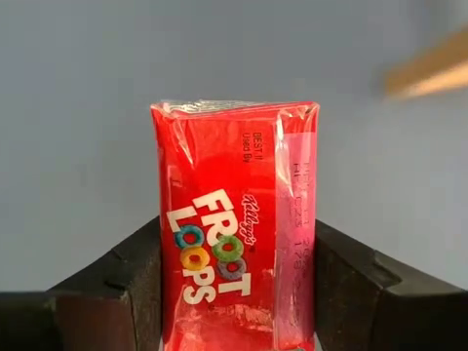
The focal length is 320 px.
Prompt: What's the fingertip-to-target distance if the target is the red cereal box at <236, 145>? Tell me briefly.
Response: The distance separating the red cereal box at <236, 145> from the fingertips is 4.2 cm.

